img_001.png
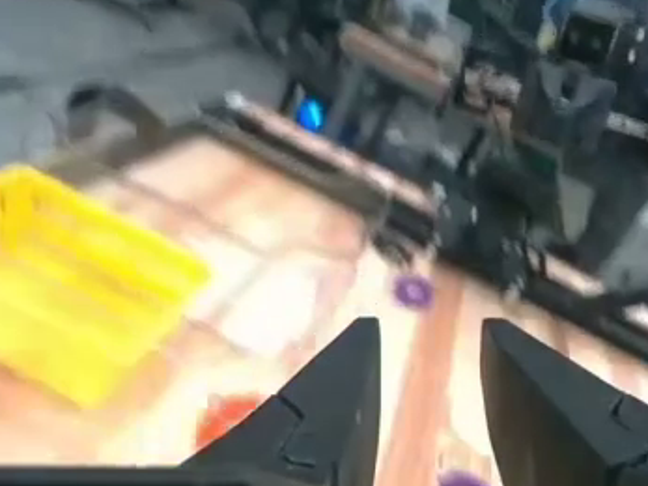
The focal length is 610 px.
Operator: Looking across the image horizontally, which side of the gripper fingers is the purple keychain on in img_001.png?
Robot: right
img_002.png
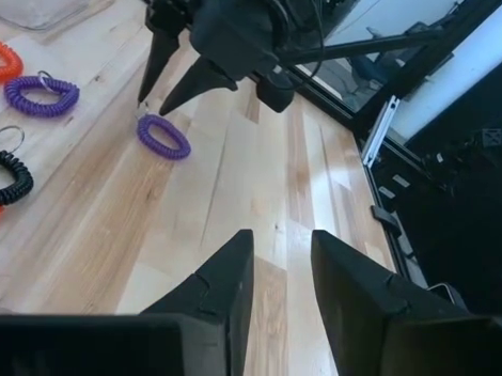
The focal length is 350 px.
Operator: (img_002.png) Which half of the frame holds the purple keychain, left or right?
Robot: left
